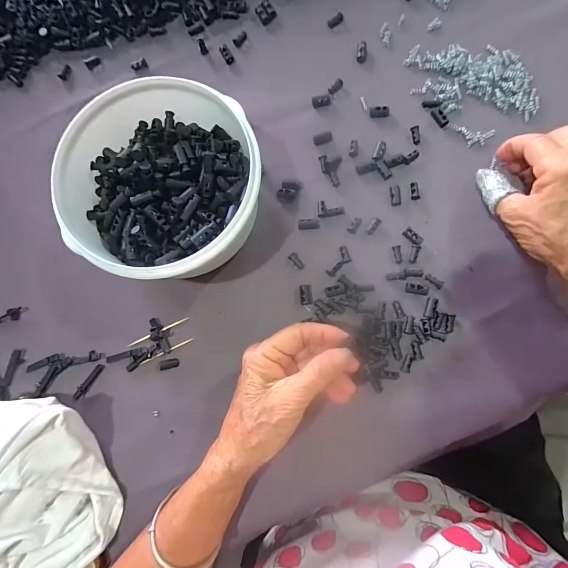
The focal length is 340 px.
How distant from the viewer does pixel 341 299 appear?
12.22 inches

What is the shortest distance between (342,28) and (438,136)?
0.154 m

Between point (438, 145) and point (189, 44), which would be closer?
point (438, 145)

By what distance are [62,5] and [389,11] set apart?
0.342 metres

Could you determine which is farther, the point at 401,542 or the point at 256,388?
the point at 401,542

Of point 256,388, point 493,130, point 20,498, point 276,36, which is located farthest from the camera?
point 276,36

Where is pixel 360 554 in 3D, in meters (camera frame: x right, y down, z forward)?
(0.063, 0.221, 0.275)

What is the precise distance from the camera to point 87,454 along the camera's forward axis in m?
0.286

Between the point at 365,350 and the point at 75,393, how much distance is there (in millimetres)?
267

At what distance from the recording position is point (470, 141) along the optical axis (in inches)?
12.72

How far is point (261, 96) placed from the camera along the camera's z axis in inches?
13.75

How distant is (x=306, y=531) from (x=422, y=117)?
41.2 centimetres

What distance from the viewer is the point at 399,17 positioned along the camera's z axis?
348 mm

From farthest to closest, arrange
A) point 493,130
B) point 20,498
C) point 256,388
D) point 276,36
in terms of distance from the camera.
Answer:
1. point 276,36
2. point 493,130
3. point 20,498
4. point 256,388

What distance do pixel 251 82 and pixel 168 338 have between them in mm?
275

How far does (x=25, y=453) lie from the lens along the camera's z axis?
0.872 ft

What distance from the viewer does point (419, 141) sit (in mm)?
328

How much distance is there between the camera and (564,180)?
9.50 inches

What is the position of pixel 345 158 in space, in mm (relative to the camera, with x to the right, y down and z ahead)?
(61, -123, 331)

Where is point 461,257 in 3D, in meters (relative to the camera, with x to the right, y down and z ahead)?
(0.163, -0.024, 0.308)

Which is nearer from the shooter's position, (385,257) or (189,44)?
(385,257)

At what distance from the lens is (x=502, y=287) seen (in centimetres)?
30.4

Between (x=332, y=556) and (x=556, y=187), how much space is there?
0.336 metres
